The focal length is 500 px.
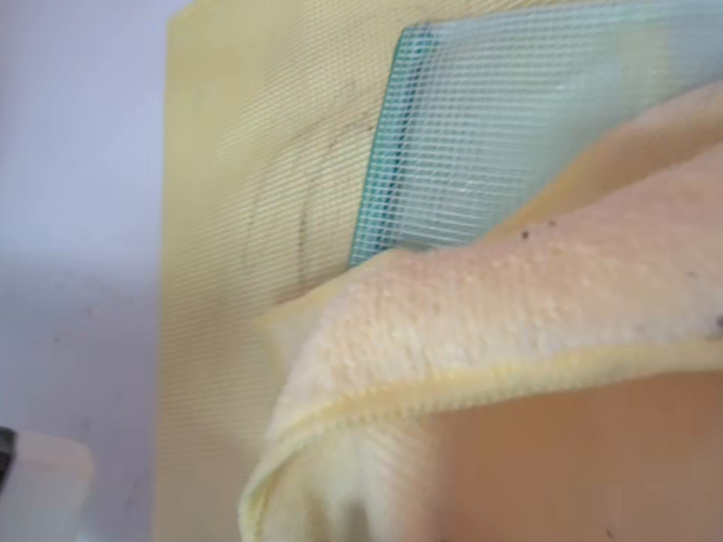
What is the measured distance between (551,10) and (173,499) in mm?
248

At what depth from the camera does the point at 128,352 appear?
0.28 metres

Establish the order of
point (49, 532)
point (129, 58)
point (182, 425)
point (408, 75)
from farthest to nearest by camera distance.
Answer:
point (129, 58)
point (182, 425)
point (408, 75)
point (49, 532)

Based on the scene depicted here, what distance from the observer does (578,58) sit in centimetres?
16.1

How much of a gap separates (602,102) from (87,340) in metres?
0.29

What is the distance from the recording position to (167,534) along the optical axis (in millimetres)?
234

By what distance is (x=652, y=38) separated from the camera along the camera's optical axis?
149 mm

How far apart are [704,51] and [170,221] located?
24.6cm

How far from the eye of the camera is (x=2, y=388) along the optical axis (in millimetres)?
352

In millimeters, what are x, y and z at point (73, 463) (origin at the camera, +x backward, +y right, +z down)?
(-141, -79, 50)

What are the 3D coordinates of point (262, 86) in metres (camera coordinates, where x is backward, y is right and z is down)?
(-0.253, -0.048, -0.085)

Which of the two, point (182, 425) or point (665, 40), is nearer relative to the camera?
point (665, 40)

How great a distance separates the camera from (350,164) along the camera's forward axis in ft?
0.69

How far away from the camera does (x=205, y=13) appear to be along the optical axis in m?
0.29

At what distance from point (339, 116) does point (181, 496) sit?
0.18m

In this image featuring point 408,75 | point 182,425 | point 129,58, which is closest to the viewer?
point 408,75

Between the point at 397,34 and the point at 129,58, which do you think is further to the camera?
the point at 129,58

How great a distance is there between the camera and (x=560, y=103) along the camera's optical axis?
0.16m

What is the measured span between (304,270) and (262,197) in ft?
0.15

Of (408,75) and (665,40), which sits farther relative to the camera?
(408,75)

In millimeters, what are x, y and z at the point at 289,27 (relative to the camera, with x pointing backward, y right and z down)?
(-250, -34, -110)

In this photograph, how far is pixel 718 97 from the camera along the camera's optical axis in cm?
12.8

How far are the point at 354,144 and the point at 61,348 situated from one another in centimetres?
23.0
